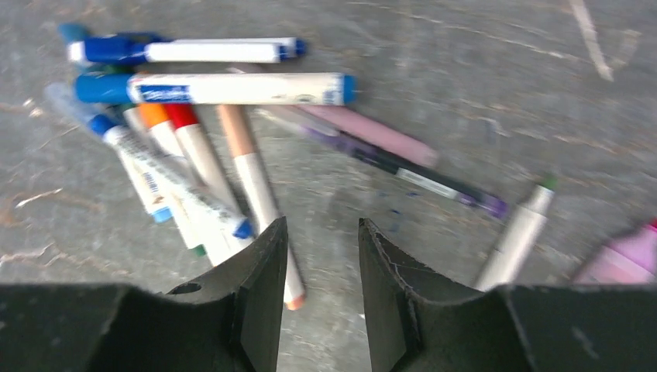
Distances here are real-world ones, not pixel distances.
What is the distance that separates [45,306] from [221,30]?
18.4 cm

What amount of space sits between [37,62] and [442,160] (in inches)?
9.65

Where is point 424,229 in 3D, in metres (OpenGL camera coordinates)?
(0.055, -0.023, -0.187)

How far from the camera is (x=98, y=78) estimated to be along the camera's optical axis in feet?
0.558

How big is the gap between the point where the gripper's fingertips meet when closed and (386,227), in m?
0.054

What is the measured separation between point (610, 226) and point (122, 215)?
279 millimetres

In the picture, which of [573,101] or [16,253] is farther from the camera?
[16,253]

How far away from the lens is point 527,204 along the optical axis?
0.179 m

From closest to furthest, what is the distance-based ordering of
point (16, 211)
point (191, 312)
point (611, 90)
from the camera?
point (191, 312) → point (611, 90) → point (16, 211)

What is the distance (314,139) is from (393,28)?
71mm

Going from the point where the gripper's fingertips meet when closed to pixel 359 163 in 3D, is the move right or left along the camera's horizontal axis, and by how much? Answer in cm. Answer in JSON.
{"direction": "right", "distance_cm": 1.9}

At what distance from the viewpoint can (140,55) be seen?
6.72 inches

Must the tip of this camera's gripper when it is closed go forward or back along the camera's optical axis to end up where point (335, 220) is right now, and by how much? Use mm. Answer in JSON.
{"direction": "forward", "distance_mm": 43}

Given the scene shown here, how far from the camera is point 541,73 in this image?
170 mm

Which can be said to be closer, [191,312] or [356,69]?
[191,312]

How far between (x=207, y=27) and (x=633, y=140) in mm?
234

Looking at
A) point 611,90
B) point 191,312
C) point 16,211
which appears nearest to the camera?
point 191,312

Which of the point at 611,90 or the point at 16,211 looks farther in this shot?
the point at 16,211

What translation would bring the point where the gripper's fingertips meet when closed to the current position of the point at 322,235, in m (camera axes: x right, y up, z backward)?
(-0.001, -0.011, -0.044)

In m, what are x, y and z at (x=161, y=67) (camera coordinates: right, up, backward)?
(-0.095, 0.068, -0.191)

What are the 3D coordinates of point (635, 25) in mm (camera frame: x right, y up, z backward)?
(151, 79, -163)

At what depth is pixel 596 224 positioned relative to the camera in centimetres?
17.7

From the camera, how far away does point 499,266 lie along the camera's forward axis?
181 mm

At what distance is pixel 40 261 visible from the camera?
0.218 m

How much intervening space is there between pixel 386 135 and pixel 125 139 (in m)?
0.139

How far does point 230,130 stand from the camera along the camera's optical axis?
0.184 m

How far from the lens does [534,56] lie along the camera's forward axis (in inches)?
6.68
